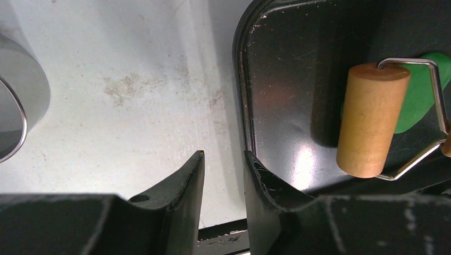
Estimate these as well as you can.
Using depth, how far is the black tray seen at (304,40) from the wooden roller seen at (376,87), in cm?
6.4 centimeters
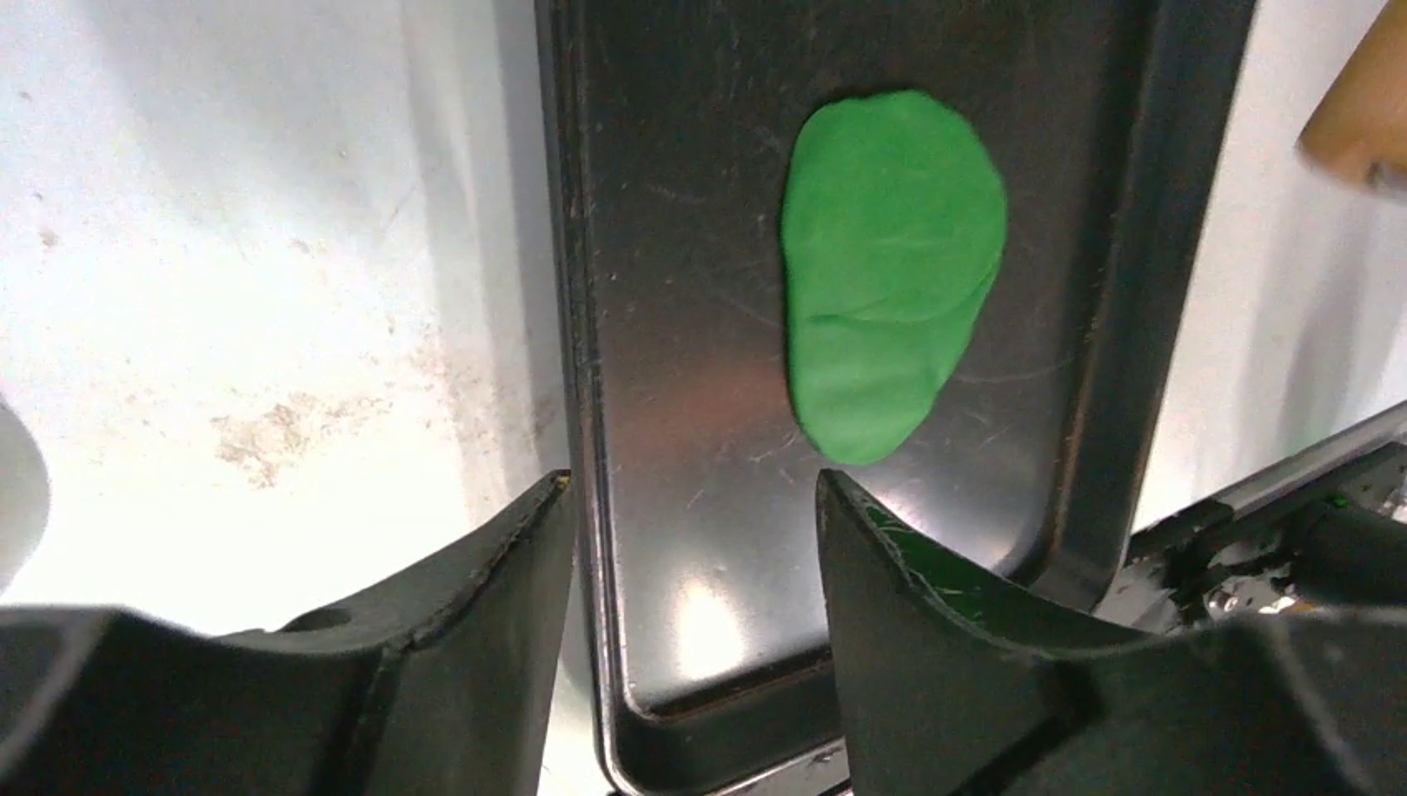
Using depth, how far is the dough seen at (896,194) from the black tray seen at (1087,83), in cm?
9.0 centimeters
